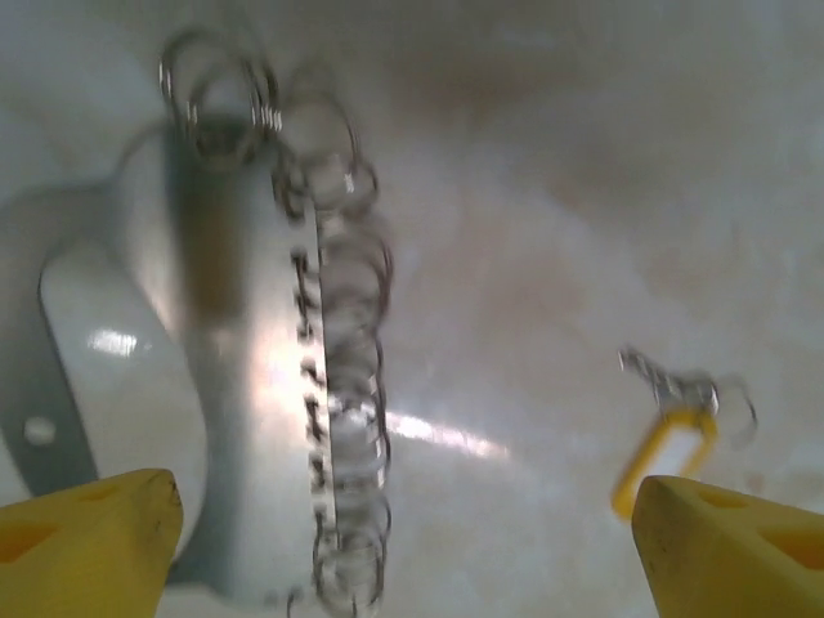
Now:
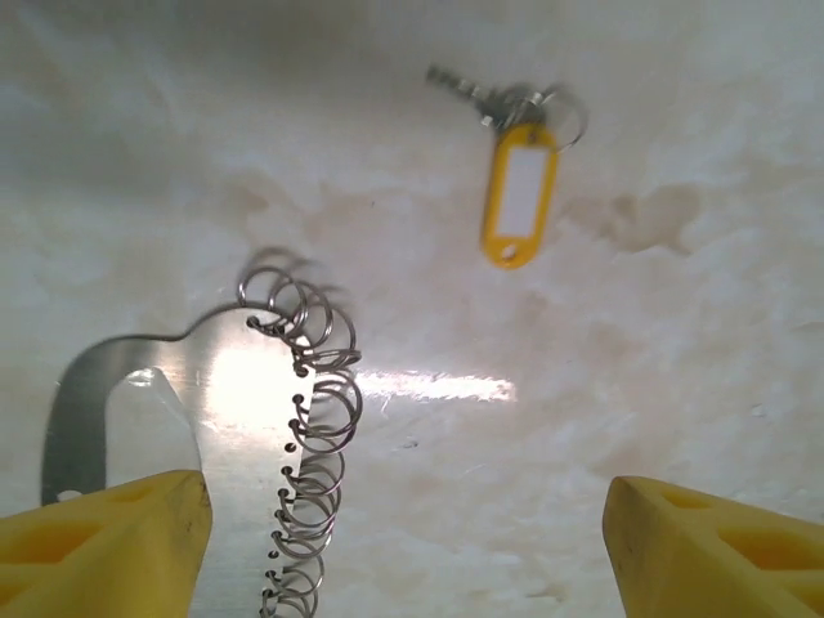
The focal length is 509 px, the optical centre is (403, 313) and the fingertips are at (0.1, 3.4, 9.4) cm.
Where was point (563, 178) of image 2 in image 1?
[709, 456]
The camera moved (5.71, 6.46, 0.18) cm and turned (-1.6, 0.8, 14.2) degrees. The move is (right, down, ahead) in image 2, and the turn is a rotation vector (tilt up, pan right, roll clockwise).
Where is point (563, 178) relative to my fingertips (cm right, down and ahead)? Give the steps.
Match in image 1: (709, 456)
Lens distortion: small
Without the rotation = (709, 456) rotated by (1.6, -0.8, -14.2) degrees = (721, 363)
Disparity in y = 363 − 178 = 185 px
Pixels from centre = 363 − 313 = 50 px
Depth = (focal length × move down − pixels from centre × move ahead) ÷ disparity = (509 × 6.46 − 50 × 0.18) ÷ 185 = (3288.14 − 9) ÷ 185 = 3279.14 ÷ 185 = 17.7 cm
Right of the camera = (x − centre x) × depth ÷ focal length = (563 − 403) × 17.7 ÷ 509 = 5.6 cm
Down from the camera = (y − centre y) × depth ÷ focal length = (178 − 313) × 17.7 ÷ 509 = -4.7 cm
From the fingertips = (right, down, depth) − fingertips = (5.6, -4.7, 17.7) − (0.1, 3.4, 9.4) = (5.5, -8.1, 8.3) cm
Is that point where the fingertips would close? no
